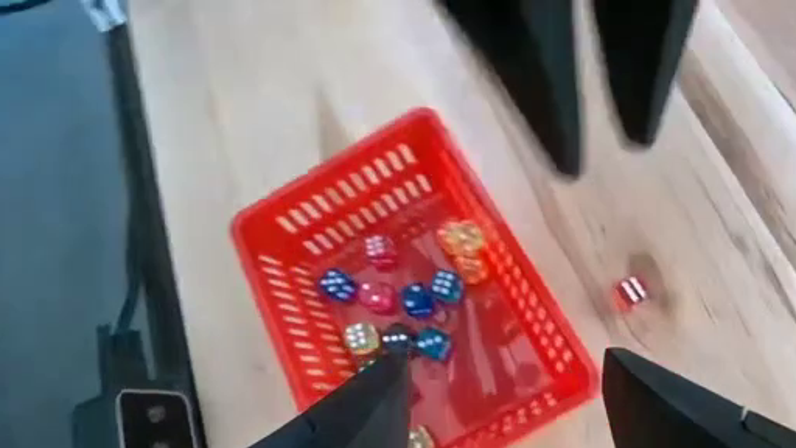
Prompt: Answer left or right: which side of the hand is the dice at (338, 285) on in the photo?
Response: left

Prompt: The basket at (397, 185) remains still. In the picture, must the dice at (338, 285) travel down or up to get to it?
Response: up

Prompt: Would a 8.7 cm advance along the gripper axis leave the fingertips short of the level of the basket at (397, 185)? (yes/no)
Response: yes

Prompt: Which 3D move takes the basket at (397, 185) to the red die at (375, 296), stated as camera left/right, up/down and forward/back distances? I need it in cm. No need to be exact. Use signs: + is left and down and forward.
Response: +1, +6, -1

